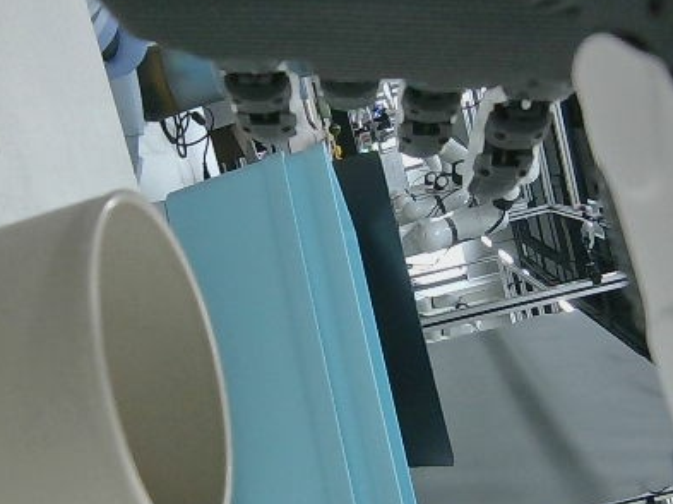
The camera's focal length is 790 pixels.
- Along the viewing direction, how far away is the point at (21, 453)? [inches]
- About 5.8 inches.
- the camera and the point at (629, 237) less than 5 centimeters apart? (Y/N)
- N.
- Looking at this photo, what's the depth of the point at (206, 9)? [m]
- About 0.088 meters.
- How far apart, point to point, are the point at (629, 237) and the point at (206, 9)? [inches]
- About 2.1 inches.
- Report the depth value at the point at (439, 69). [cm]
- About 9.6 centimeters.
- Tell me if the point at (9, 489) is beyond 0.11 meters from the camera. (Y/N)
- Y.
